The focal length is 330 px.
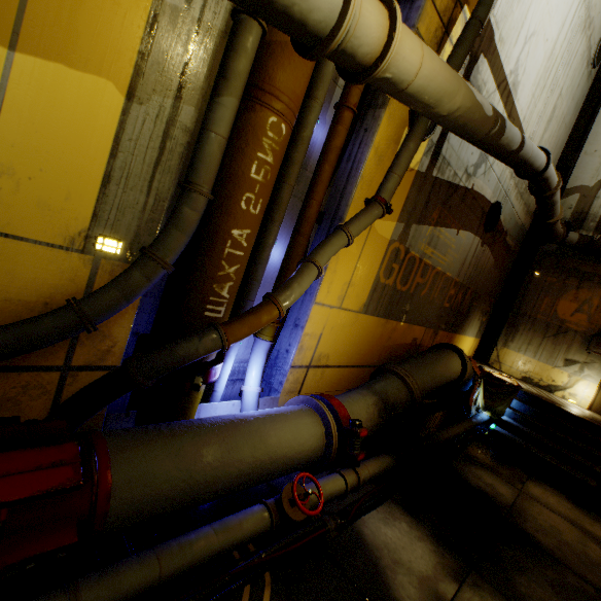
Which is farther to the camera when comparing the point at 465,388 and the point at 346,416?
the point at 465,388

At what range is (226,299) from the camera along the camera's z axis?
11.8 ft

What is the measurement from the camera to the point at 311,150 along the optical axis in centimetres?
452

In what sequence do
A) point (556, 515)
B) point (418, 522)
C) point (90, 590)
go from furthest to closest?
1. point (556, 515)
2. point (418, 522)
3. point (90, 590)

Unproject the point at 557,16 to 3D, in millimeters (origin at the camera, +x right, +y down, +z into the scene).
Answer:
(5821, -6415, 7187)

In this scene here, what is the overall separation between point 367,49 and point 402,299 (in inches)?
195

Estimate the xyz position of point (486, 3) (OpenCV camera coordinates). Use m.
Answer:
(2.65, -4.22, 4.55)

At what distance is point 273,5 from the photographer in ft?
6.72

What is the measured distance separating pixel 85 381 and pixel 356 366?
4551 millimetres

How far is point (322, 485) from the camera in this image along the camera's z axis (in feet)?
11.8

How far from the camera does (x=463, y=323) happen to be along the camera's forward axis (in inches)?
390

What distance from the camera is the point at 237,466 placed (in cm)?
306

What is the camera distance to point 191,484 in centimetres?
274

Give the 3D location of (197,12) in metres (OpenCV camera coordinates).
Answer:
(-0.85, -2.38, 2.73)

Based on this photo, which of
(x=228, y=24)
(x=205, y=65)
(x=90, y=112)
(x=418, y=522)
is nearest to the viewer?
(x=90, y=112)

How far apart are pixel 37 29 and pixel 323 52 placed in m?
1.90

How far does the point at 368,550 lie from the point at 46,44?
16.4 feet

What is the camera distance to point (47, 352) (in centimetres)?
288

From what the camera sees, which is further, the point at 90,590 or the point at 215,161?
the point at 215,161

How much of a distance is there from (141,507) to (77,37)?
3367 mm

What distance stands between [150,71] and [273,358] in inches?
154

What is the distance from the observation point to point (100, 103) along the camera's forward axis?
2.53m

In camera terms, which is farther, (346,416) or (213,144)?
(346,416)
